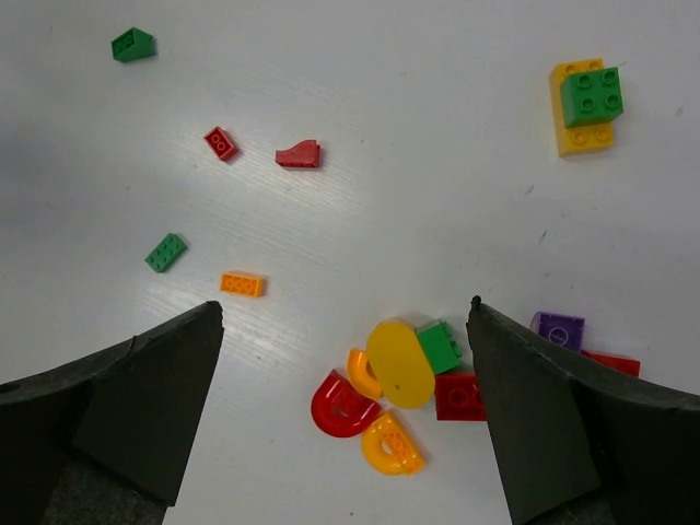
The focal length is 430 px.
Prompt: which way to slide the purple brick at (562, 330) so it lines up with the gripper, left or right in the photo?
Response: Left

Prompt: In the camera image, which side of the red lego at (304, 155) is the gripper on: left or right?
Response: Right

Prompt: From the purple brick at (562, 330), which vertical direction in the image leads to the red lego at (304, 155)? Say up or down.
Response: Up

